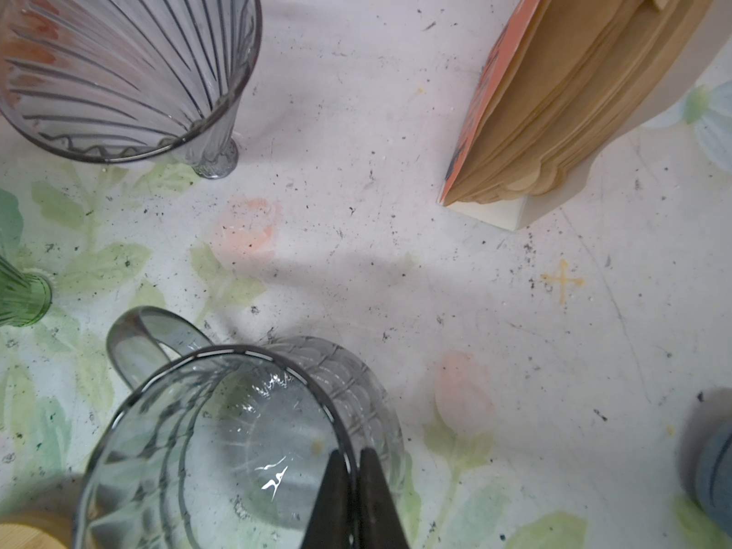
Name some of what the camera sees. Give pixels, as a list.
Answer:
- grey glass pitcher (227,441)

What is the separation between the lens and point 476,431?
17.5cm

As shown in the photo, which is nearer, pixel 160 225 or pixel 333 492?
pixel 333 492

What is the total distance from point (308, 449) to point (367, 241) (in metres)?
0.119

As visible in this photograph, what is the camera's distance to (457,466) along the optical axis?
170 millimetres

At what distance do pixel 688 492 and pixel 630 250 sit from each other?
0.131m

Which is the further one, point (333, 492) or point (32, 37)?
point (32, 37)

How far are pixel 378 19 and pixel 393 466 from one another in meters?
0.280

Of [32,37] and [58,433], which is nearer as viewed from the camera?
[32,37]

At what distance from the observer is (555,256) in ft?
0.652

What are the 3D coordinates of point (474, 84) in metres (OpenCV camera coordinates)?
(0.075, -0.122, 0.223)

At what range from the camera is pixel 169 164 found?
203 millimetres

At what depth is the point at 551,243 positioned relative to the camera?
200mm

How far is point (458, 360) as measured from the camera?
18.3cm

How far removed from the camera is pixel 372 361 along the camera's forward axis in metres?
0.181

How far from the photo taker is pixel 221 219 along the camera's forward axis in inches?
7.73

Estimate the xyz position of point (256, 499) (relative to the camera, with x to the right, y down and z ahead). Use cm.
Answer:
(-6.1, 11.7, 16.2)
